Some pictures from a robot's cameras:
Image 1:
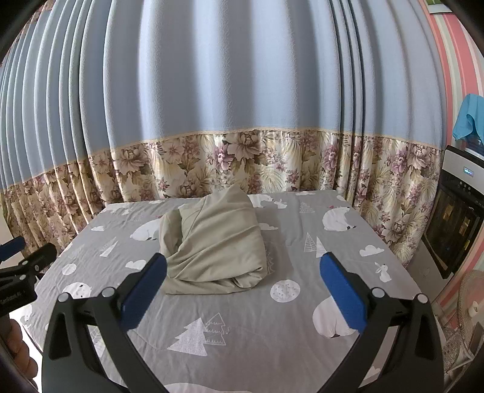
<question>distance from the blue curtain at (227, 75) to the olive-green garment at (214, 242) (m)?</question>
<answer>0.568</answer>
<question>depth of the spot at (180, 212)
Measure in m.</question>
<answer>0.445</answer>
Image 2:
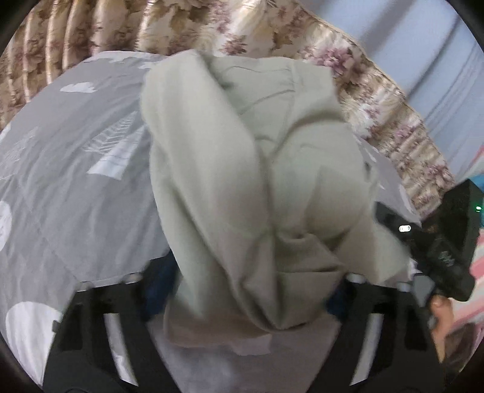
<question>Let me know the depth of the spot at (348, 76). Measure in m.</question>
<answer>0.418</answer>
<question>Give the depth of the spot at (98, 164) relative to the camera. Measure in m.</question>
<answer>0.123</answer>
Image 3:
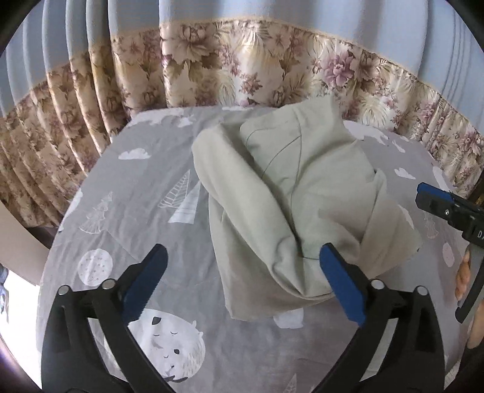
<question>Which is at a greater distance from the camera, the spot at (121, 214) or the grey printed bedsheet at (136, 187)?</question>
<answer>grey printed bedsheet at (136, 187)</answer>
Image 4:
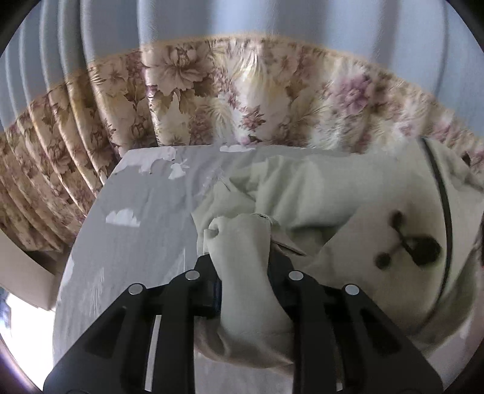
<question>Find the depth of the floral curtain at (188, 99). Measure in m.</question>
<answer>0.397</answer>
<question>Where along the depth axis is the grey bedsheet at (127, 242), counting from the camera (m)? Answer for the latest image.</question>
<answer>0.243</answer>
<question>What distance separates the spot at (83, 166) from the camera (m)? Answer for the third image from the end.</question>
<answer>0.115</answer>
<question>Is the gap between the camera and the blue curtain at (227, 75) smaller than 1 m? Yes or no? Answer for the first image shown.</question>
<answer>yes</answer>
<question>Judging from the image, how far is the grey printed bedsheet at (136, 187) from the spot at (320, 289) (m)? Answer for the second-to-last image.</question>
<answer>0.276</answer>
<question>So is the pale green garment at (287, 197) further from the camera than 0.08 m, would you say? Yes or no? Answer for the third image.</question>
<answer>yes</answer>
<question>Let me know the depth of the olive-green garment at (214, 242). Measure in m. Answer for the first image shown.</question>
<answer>0.353</answer>
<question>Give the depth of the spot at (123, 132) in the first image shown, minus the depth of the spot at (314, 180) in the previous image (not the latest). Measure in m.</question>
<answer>0.460</answer>
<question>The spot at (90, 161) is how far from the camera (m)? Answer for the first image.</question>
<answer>0.626</answer>
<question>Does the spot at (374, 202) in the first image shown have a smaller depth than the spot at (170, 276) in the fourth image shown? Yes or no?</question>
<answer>no</answer>
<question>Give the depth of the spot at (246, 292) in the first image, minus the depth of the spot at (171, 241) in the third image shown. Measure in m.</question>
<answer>0.122</answer>
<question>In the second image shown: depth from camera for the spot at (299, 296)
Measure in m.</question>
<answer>0.085</answer>
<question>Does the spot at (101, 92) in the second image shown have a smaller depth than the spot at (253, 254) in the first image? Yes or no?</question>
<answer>yes</answer>
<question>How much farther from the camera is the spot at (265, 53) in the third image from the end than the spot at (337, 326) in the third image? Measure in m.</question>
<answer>0.223</answer>
